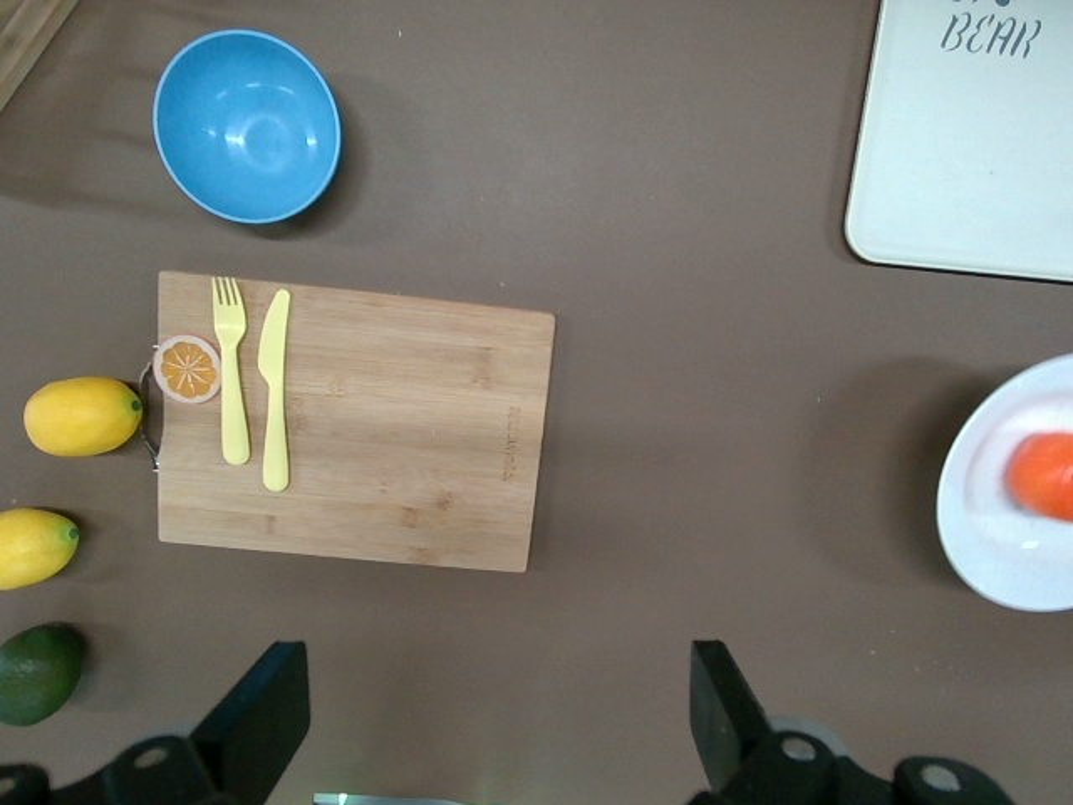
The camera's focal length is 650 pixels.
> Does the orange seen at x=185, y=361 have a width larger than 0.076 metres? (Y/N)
N
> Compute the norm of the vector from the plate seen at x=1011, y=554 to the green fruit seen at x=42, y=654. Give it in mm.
887 millimetres
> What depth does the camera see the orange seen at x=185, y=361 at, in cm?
54.0 centimetres
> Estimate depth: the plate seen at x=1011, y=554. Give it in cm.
62.0 centimetres
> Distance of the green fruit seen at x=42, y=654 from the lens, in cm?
55.3 centimetres
